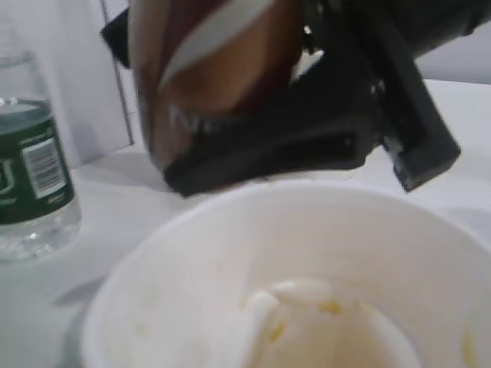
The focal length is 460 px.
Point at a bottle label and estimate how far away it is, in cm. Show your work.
Position in the image: (36, 188)
Edge pixels: (15, 131), (39, 216)
Apparent size = √((39 − 15)² + (216 − 131)²) = 88 px
True size ≈ 4.9 cm
Distance = focal length × true size ÷ apparent size = 460 × 4.9 ÷ 88 = 25.6 cm
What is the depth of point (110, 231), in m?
0.309
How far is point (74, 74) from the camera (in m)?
0.399
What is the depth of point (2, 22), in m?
0.261
